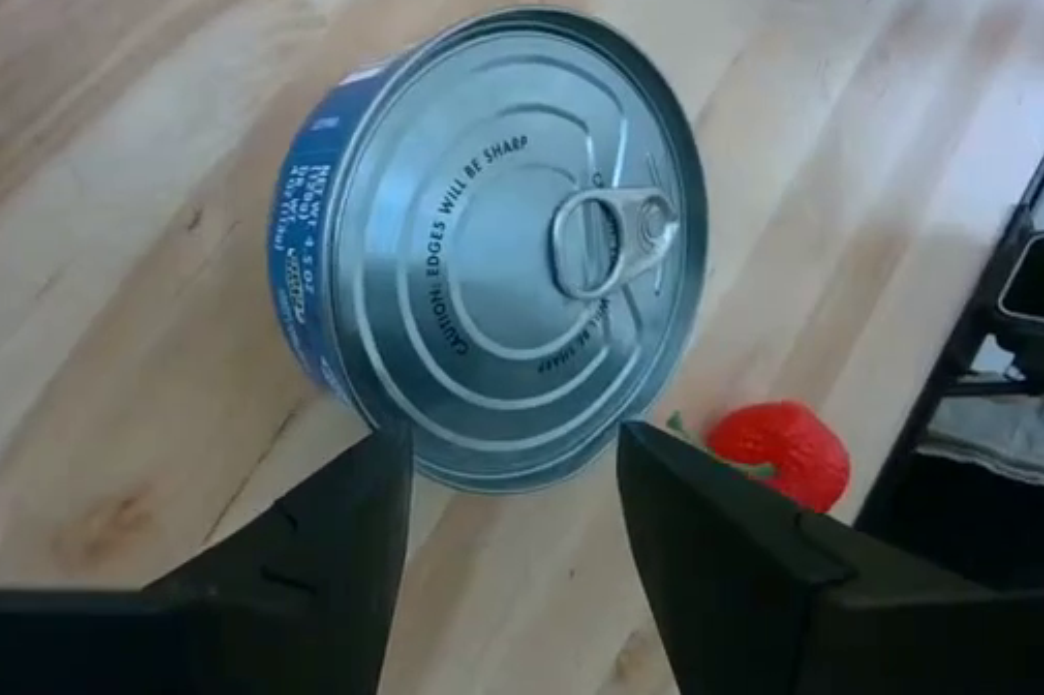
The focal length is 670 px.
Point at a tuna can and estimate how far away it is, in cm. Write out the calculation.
Position in the image: (488, 228)
Opposite edges: (341, 397), (660, 78)
Size in the image = √((660 - 341)² + (397 - 78)²) = 451 px
Real size ≈ 7.8 cm
Depth = focal length × real size / size in the image = 670 × 7.8 / 451 = 11.6 cm
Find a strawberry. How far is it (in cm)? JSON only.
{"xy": [770, 437], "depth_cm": 18.9}
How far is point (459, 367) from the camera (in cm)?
10.9
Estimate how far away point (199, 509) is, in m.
0.128
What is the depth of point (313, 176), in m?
0.100
